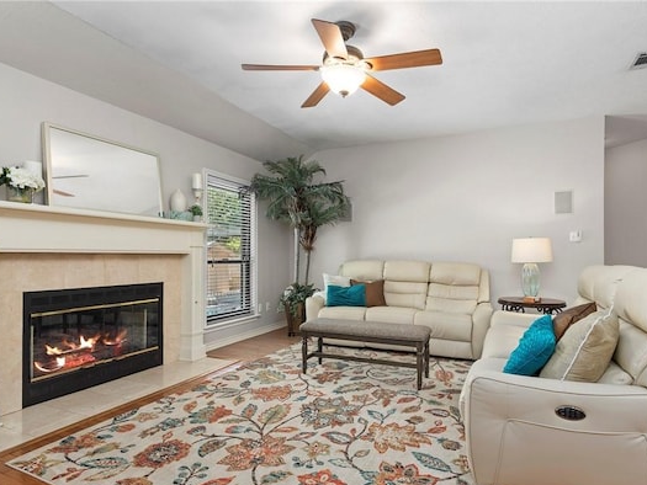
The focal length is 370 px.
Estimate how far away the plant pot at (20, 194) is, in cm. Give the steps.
Edges: (5, 190), (35, 193)
Physical size ≈ 19.8 cm
Size in the image = √((35 - 5)² + (193 - 190)²) = 30 px
Distance = focal length × physical size / size in the image = 370 × 19.8 / 30 = 244.2 cm
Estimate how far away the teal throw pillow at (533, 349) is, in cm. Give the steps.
Edges: (552, 316), (514, 374)
Physical size ≈ 33.0 cm
Size in the image = √((552 - 514)² + (374 - 316)²) = 69 px
Distance = focal length × physical size / size in the image = 370 × 33.0 / 69 = 177.0 cm
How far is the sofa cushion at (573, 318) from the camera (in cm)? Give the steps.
Edges: (555, 334), (595, 302)
Physical size ≈ 28.5 cm
Size in the image = √((595 - 555)² + (334 - 302)²) = 51 px
Distance = focal length × physical size / size in the image = 370 × 28.5 / 51 = 206.8 cm
